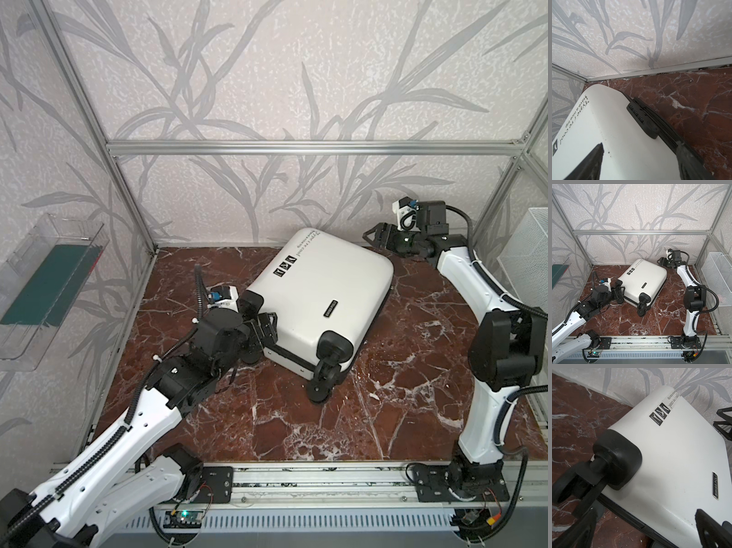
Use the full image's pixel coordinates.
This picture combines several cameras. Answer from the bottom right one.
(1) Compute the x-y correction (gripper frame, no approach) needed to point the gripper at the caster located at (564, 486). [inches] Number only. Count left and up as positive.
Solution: +3.5, +0.4
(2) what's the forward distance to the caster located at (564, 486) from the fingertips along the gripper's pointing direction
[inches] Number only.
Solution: 1.0
